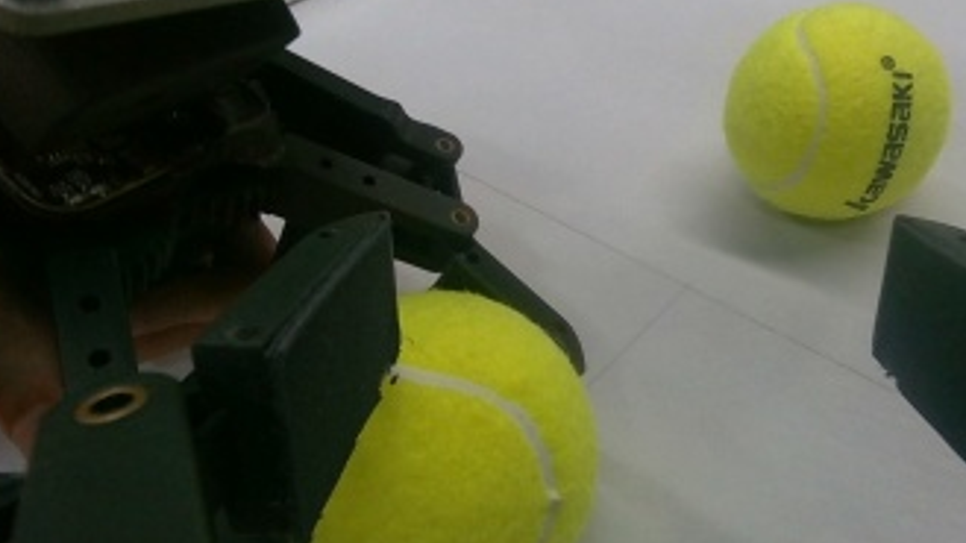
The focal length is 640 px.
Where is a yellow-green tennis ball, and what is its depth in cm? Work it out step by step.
Location: (841, 83)
Endpoints: (726, 111), (949, 111)
Size in pixels = 949 − 726 = 223 px
Actual size ≈ 6.2 cm
Depth = focal length × actual size ÷ size in pixels = 640 × 6.2 ÷ 223 = 17.8 cm
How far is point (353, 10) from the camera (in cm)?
43.6
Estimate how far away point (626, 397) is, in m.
0.176
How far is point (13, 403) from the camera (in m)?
0.108
